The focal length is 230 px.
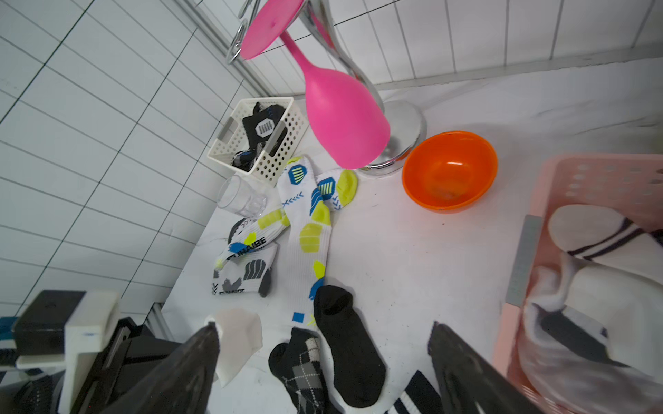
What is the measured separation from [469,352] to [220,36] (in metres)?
0.854

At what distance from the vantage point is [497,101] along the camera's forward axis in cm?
36.4

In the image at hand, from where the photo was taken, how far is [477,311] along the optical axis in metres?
0.276

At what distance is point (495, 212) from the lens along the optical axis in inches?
12.05

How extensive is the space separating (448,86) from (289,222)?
39.5 cm

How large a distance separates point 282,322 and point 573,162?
44.3 cm

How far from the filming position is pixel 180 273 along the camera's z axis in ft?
2.459

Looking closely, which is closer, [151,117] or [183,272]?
[151,117]

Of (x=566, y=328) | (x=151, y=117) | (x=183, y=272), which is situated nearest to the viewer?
(x=566, y=328)

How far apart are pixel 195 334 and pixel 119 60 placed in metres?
0.738

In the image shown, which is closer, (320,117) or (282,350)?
(320,117)

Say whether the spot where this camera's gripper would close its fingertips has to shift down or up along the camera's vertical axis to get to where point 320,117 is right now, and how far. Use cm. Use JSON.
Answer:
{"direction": "up", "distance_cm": 14.1}

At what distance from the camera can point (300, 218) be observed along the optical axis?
1.594 ft

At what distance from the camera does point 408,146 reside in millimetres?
400

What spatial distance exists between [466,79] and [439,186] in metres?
0.230

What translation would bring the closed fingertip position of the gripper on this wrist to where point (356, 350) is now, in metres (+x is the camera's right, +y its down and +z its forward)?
(0.048, 0.137, 0.229)

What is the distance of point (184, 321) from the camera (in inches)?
23.25

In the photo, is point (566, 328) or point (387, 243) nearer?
point (566, 328)

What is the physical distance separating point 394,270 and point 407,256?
0.028 meters

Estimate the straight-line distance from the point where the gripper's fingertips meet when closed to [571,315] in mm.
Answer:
237

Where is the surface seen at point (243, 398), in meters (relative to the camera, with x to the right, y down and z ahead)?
(-0.138, 0.315, 0.408)

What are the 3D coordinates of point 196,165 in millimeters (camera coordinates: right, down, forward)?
(-390, -121, 724)

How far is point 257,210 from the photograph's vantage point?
57.9 cm

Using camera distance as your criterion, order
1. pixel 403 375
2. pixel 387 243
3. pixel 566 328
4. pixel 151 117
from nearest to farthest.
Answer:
pixel 566 328
pixel 403 375
pixel 387 243
pixel 151 117

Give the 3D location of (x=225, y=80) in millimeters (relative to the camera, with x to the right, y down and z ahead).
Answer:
(-306, -373, 734)

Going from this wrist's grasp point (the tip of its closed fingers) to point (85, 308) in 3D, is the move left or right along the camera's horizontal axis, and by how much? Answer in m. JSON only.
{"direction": "left", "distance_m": 0.167}

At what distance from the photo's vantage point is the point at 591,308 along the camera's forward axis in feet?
0.605
